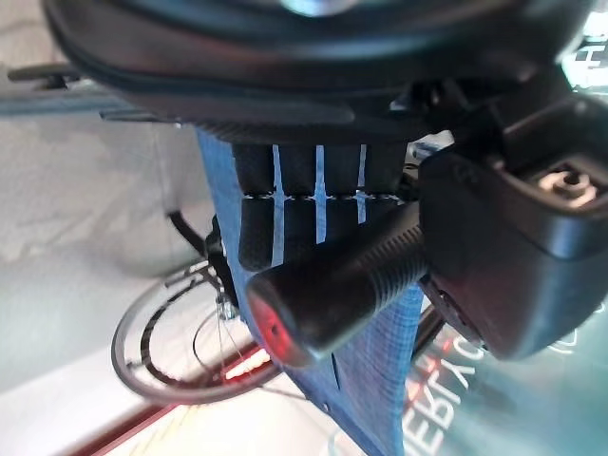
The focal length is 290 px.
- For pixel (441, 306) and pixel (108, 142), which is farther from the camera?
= pixel (108, 142)
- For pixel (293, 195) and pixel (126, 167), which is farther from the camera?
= pixel (126, 167)
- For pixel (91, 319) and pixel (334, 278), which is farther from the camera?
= pixel (91, 319)
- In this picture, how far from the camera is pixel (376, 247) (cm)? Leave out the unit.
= 9.2
